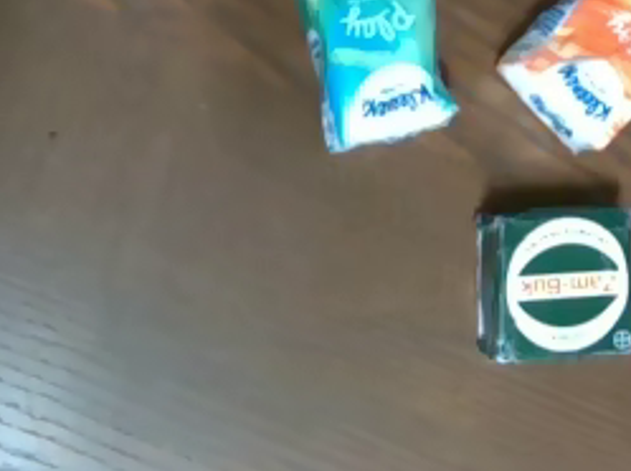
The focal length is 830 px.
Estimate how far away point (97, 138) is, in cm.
32.9
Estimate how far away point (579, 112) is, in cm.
33.7
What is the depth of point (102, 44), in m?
0.33
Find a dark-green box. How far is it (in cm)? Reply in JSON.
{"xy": [553, 251], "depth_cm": 34.0}
